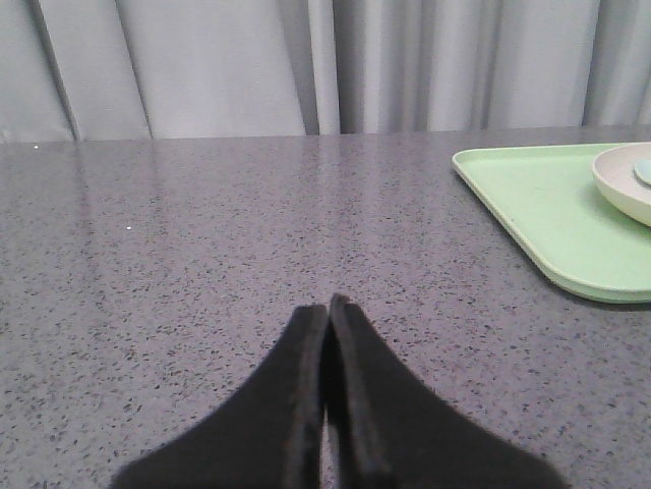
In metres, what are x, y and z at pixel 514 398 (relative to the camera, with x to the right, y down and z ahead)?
(0.078, 0.074, 0.210)

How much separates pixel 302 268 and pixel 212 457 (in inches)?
10.06

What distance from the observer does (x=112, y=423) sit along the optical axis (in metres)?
0.205

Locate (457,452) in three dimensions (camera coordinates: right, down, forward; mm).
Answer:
(16, 28, 62)

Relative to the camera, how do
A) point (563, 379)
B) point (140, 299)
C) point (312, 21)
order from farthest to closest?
point (312, 21) → point (140, 299) → point (563, 379)

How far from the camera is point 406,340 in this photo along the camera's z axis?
0.246 metres

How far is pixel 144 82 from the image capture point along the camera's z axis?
23.96 inches

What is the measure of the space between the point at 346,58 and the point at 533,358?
1.548 ft

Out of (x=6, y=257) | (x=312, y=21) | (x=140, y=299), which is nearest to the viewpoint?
(x=140, y=299)

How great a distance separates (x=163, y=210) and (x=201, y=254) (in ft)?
0.309

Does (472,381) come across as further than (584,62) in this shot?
No

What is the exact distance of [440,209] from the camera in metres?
0.396

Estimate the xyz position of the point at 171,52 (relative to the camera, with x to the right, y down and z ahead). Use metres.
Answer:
(-0.183, -0.200, 0.594)

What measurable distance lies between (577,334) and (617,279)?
66 millimetres

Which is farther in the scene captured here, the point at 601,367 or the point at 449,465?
the point at 601,367

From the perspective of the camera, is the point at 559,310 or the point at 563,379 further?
the point at 559,310

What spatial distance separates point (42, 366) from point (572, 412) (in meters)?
0.236

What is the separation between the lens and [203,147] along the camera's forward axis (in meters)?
0.589

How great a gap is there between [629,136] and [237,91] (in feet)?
1.526

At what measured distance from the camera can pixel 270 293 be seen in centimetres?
28.9

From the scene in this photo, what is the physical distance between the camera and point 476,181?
446mm

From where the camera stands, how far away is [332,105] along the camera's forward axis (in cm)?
62.2

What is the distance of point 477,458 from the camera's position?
0.061 metres
